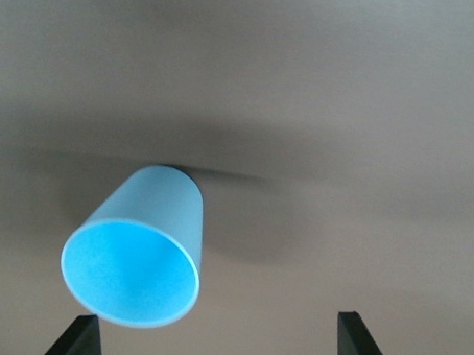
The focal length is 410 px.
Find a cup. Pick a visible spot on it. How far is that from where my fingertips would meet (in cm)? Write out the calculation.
Where the fingertips would meet: pixel (220, 317), depth ≈ 16.4 cm
Cup: pixel (132, 260), depth ≈ 27.3 cm
Forward = object depth − fingertip depth = 27.3 − 16.4 = 10.9 cm
Right of the fingertips ≈ -6.7 cm
Down from the fingertips ≈ 0.1 cm
Straight-line distance = √(forward² + right² + down²) = √(10.9² + (-6.7)² + 0.1²) = 12.8 cm
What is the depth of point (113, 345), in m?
0.374
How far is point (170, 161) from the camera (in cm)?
27.9
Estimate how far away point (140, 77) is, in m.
0.253
